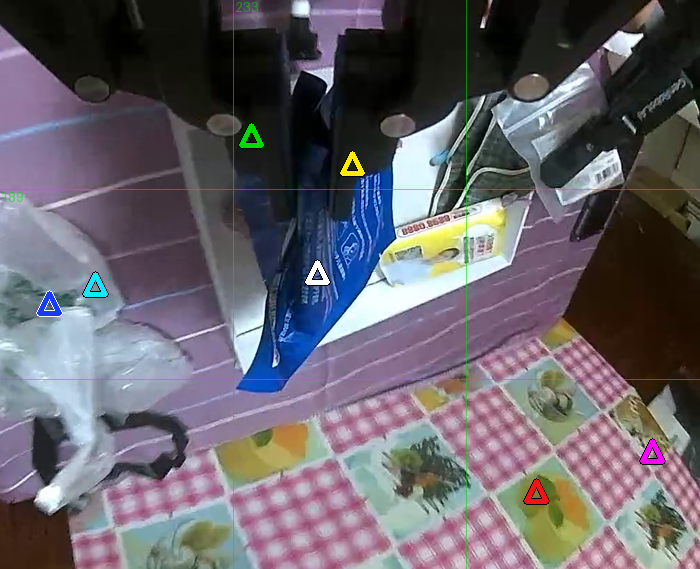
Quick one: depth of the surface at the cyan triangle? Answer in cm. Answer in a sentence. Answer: The picture puts the surface at the cyan triangle at a depth of 20.4 centimetres.
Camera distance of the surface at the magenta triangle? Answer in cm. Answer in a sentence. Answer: The range from the camera to the surface at the magenta triangle is 47.0 centimetres.
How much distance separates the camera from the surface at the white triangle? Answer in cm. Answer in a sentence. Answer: The scene depth at the surface at the white triangle is 12.6 centimetres.
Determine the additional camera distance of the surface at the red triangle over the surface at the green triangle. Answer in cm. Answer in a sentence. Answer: With the surface at the green triangle set to zero depth, the surface at the red triangle sits at 33.3 centimetres.
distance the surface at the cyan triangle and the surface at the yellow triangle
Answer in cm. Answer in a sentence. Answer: The straight-line distance between the surface at the cyan triangle and the surface at the yellow triangle is 17.9 centimetres.
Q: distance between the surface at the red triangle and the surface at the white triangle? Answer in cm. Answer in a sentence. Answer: Measured point to point, the surface at the red triangle and the surface at the white triangle are 43.7 centimetres apart.
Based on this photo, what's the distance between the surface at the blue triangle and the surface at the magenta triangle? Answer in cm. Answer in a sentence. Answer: The surface at the blue triangle and the surface at the magenta triangle are 69.8 centimetres apart.
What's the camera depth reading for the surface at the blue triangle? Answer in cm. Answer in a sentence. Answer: The surface at the blue triangle sits 18.5 centimetres from the camera.
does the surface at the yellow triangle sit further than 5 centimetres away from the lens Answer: Yes.
